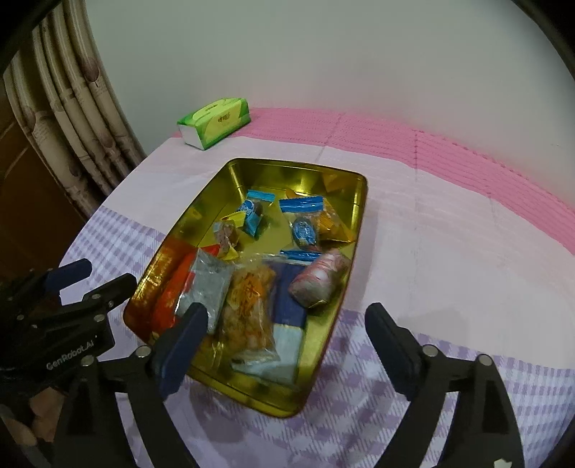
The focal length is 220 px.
distance the spot at <210, 316> to the plain pale grey wall seen at <323, 54> (meters):
0.47
the plain pale grey wall seen at <323, 54> z-depth (meters):
0.31
the spot at <419, 208> distance from viewpoint (meters):
0.24
